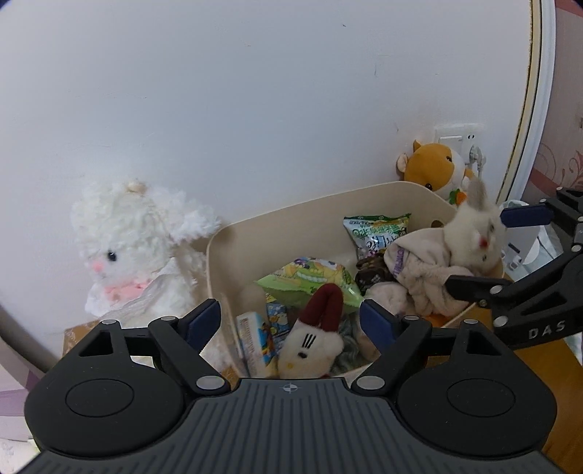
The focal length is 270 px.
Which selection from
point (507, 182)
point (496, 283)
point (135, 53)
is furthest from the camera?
point (507, 182)

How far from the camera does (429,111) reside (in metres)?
0.36

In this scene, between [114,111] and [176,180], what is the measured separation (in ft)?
0.35

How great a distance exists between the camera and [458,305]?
0.22 m

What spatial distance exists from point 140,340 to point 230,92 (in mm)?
251

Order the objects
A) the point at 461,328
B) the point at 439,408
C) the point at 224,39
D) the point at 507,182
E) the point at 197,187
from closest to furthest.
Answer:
the point at 439,408 → the point at 461,328 → the point at 224,39 → the point at 197,187 → the point at 507,182

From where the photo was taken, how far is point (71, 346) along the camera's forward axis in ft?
1.00

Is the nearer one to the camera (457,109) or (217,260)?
(217,260)

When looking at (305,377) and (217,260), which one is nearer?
(305,377)

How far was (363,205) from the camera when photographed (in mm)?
357

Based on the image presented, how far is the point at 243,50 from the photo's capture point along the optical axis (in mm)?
224

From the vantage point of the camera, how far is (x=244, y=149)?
295 millimetres

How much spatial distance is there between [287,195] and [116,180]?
0.22 metres

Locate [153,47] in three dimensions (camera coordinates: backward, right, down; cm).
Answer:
(-18.6, -12.9, -18.1)

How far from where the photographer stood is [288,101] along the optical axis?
0.912 ft

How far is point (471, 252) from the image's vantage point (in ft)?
0.75

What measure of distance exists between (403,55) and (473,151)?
10.76 inches

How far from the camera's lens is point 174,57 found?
202mm

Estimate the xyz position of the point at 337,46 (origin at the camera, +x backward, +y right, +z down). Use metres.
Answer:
(-0.252, 0.055, -0.220)

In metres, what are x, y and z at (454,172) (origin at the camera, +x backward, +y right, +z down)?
(-0.337, 0.240, -0.097)

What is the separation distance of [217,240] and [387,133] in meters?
0.28

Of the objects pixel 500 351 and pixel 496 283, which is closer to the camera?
pixel 500 351

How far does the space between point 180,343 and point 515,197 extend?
2.889 ft
